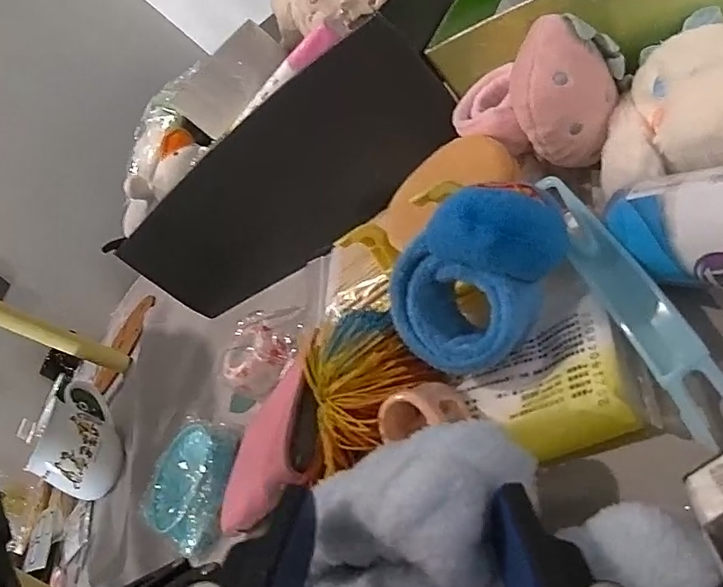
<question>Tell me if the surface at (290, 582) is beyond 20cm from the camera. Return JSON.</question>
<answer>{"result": false}</answer>
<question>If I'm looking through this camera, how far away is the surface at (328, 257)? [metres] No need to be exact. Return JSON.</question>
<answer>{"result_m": 0.34}</answer>
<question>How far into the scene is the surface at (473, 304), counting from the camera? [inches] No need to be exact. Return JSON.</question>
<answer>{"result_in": 6}</answer>
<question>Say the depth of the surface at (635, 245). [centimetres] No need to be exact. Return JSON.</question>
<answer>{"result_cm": 13}</answer>
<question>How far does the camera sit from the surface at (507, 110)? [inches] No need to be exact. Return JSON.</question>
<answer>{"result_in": 8}</answer>
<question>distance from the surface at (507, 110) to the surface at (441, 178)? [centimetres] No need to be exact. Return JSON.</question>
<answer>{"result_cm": 4}</answer>
